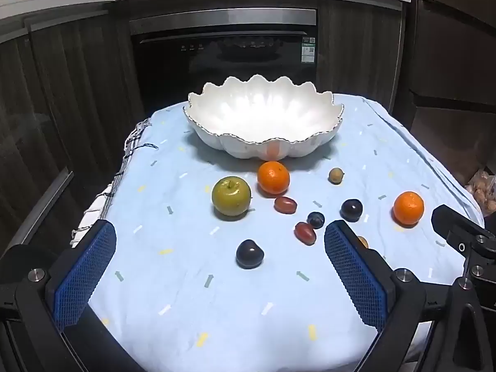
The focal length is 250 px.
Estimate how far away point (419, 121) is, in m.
0.66
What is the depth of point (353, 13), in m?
0.61
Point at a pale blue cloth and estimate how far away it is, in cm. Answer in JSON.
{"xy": [269, 333], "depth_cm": 17.4}
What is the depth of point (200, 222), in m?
0.30
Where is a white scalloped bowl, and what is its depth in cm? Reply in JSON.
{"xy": [263, 119], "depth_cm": 50.7}
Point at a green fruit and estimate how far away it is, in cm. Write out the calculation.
Location: (231, 193)
Endpoints: (231, 176), (231, 216)
Size in pixels = 216 − 176 = 40 px
Physical size ≈ 4.8 cm
Distance from the camera = focal length × physical size ÷ size in pixels = 250 × 4.8 ÷ 40 = 30.0 cm
